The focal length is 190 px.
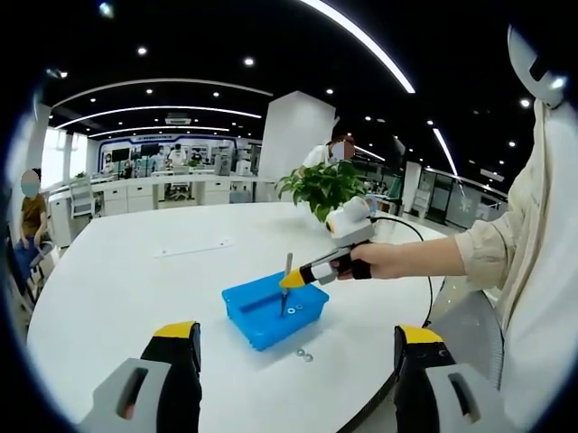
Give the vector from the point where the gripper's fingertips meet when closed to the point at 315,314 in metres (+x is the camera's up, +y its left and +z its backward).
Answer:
(-0.094, -0.027, -0.221)

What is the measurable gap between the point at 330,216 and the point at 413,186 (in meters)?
5.617

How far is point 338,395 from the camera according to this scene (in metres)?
0.193

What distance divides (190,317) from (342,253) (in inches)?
11.77

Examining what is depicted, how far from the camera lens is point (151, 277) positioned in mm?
354

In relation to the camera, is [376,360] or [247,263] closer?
[376,360]

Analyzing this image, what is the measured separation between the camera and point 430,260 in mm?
231

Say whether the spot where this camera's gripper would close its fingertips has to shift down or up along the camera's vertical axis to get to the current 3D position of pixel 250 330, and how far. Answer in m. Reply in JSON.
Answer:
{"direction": "down", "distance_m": 0.080}

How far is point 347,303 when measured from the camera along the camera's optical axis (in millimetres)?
406

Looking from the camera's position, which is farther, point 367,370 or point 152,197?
point 152,197

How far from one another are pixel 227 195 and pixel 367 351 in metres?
2.703

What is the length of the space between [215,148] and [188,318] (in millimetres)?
5927

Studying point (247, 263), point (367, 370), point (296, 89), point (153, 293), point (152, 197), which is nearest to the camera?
point (367, 370)

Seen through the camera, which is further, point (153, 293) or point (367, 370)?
point (153, 293)

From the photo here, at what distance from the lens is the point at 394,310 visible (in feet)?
1.271

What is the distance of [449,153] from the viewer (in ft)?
9.193

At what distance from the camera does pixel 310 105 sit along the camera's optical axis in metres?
2.725

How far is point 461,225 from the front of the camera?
151.11 inches

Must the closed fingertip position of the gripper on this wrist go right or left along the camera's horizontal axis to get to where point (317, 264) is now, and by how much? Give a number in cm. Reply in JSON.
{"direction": "right", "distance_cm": 2.4}

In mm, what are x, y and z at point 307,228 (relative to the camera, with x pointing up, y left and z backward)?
(22, -36, -871)

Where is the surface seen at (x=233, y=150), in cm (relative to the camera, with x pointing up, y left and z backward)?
(252.8, 200.6, -512.9)

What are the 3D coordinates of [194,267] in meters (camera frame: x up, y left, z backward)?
(-0.089, 0.276, -0.442)

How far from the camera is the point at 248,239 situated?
668mm

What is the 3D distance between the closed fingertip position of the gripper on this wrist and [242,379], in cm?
19.0

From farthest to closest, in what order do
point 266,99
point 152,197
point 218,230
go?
point 266,99 → point 152,197 → point 218,230

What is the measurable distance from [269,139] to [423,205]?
14.699 feet

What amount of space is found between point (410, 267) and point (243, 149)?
582.7 centimetres
